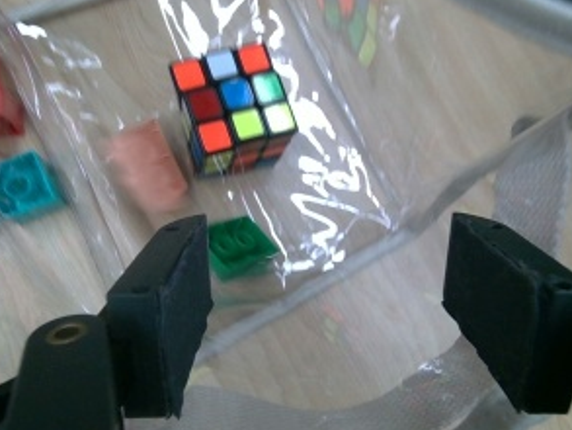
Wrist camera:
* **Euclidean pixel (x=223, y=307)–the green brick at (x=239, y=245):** 43 mm
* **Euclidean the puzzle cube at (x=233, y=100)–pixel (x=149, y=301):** 178 mm
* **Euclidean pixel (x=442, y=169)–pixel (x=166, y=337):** 286 mm
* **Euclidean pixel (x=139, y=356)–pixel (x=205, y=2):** 289 mm
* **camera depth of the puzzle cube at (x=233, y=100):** 229 mm
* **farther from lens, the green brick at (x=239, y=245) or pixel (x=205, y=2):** pixel (x=205, y=2)
